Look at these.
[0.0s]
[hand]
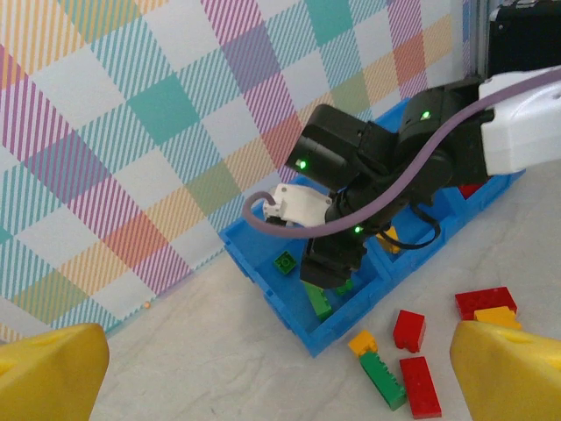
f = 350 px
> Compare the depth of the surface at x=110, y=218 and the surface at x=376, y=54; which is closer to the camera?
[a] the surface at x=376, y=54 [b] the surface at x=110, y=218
b
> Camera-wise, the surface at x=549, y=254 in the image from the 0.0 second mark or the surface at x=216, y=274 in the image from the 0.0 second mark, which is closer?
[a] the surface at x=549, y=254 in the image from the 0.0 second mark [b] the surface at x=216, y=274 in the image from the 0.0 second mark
a
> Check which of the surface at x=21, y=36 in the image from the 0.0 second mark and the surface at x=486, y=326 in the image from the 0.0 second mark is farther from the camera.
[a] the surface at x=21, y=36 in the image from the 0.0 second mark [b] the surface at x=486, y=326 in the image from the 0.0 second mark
a
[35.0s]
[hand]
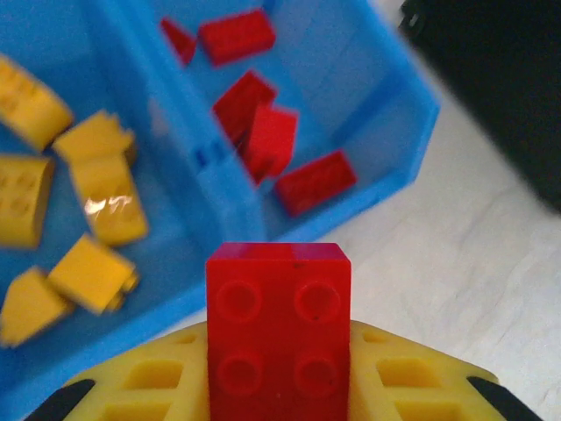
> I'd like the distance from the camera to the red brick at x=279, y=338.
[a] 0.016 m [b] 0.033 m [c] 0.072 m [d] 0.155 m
c
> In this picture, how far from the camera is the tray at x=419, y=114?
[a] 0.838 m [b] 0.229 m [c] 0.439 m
b
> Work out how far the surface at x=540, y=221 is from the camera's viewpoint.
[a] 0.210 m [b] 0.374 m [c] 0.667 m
b
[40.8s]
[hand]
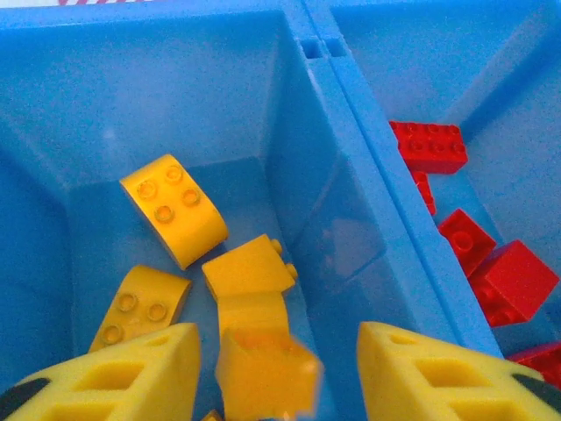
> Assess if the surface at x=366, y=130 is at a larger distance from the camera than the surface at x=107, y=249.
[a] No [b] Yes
a
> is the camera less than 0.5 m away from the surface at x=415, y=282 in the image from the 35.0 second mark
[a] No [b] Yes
b
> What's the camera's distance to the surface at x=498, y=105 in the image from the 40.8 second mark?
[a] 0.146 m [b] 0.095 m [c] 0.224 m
c
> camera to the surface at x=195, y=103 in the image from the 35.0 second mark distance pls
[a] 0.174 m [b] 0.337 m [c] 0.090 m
a
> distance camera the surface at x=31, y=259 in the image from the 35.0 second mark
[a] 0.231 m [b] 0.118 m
a
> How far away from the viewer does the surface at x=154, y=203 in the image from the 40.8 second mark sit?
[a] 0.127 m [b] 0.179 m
b
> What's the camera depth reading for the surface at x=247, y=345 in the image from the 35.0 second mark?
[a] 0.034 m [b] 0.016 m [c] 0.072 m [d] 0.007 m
c
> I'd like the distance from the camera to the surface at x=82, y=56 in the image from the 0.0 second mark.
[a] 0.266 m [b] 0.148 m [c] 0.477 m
c
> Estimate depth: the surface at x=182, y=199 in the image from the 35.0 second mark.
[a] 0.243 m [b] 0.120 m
a
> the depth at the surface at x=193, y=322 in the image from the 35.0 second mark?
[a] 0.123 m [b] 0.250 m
b
